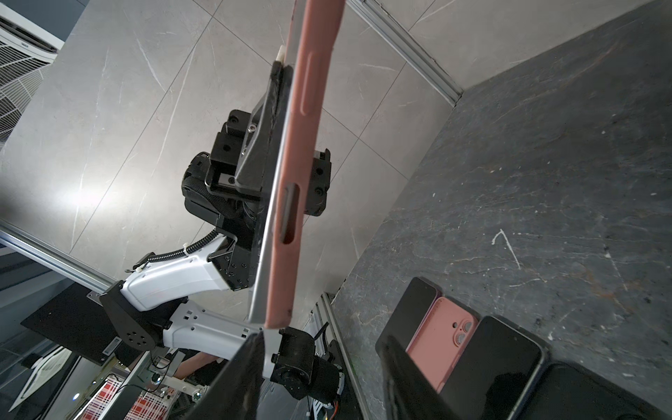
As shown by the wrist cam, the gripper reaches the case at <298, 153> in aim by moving up.
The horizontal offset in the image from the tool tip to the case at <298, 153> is 0.6 cm left.
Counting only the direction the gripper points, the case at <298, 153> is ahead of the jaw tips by 1.5 cm.
